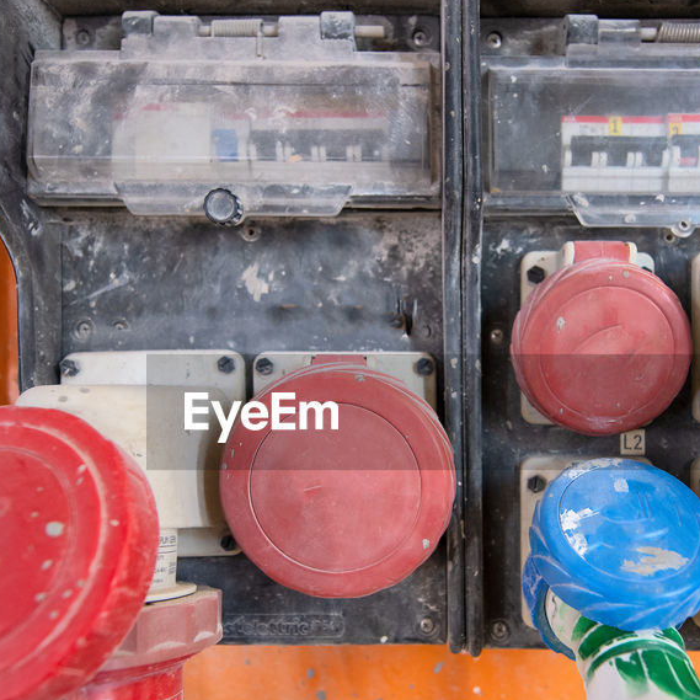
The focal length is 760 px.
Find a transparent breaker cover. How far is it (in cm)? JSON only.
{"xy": [235, 118], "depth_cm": 31.8}
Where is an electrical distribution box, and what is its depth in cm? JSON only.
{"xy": [439, 186], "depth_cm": 31.3}
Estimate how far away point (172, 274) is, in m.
0.34
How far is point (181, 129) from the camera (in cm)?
31.9
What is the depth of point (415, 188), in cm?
31.7
